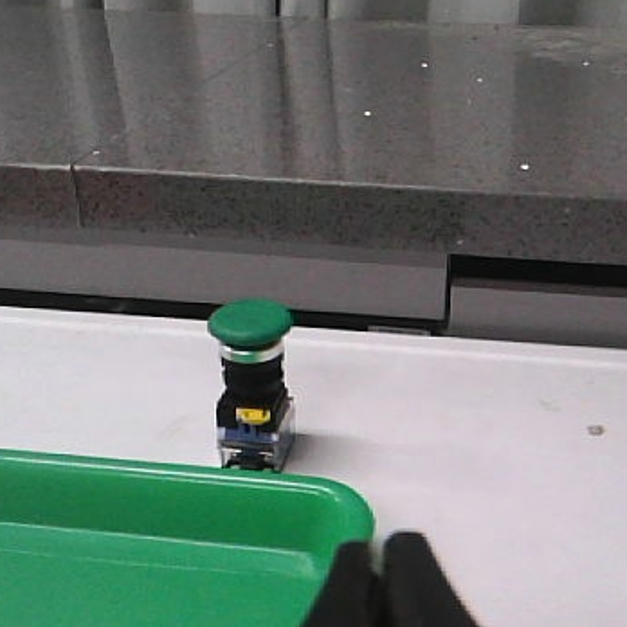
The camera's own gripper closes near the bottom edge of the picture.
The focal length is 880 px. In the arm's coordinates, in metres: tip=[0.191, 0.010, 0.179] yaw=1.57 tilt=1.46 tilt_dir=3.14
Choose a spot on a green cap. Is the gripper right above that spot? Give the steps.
Green cap: at (244, 325)
Where the gripper would land: below the image
Error right in the image: about -0.061 m
Error up in the image: about 0.271 m
Image right, in the arm's axes = (cos(yaw), sin(yaw)) = (cos(1.57), sin(1.57)) = (0.001, 1.000)
Image up, in the arm's axes = (-sin(yaw), cos(yaw)) = (-1.000, 0.001)
Move = error right * image right + error up * image up = -0.061 * (0.001, 1.000) + 0.271 * (-1.000, 0.001) = (-0.271, -0.061) m
Target = tip + move = (0.191, 0.010) + (-0.271, -0.061) = (-0.080, -0.051) m
Distance to move = sqrt((-0.271)^2 + (-0.061)^2) = 0.278 m
Lined up (within 0.02 m)? 0.278 >= 0.02, so no
